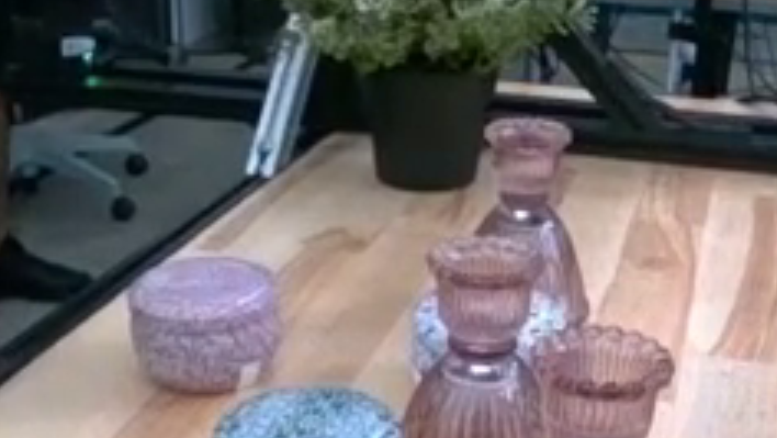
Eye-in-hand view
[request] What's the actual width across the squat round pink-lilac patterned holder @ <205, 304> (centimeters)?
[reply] 6 cm
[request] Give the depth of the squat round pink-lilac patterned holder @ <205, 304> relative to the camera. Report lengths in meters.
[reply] 0.43 m
